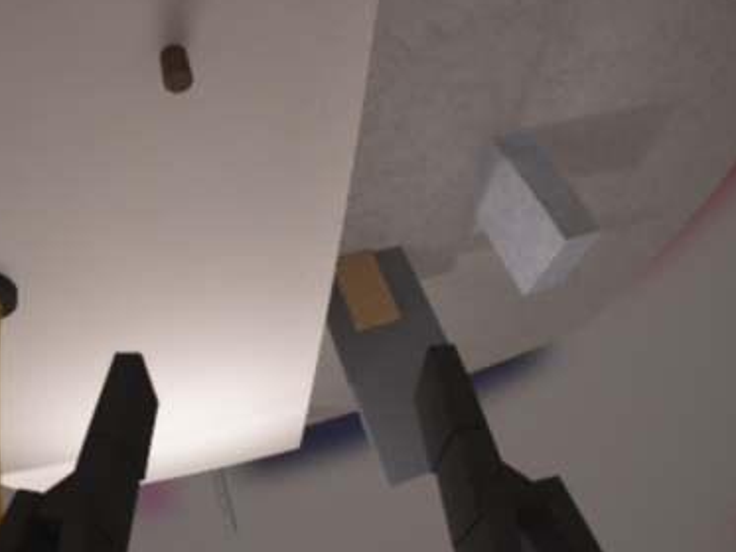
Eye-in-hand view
camera to the cylinder at (x=176, y=68) distance pls
Use mm. -> 287 mm.
camera to point (x=156, y=64) distance pls
Use mm. -> 315 mm.
camera to point (x=20, y=172) distance pls
Use mm. -> 328 mm.
